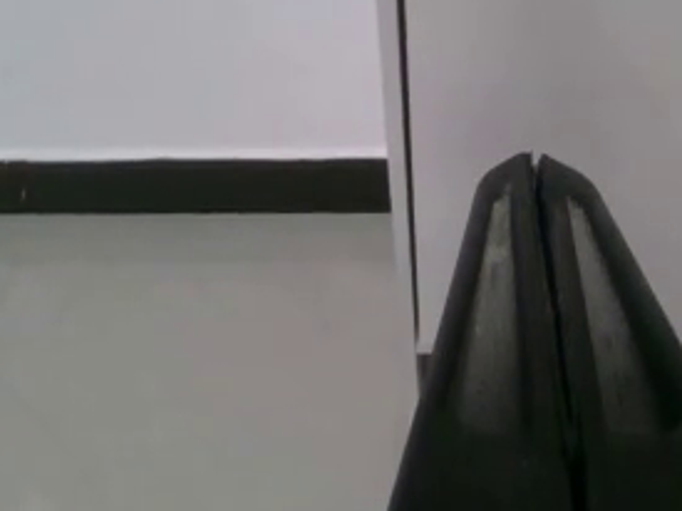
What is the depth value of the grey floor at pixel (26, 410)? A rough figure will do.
65cm
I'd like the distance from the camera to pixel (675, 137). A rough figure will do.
35cm
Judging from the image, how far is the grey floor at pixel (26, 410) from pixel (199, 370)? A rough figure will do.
13cm
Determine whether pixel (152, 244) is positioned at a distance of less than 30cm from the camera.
no
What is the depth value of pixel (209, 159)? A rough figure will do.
69cm
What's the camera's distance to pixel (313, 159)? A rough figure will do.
68cm
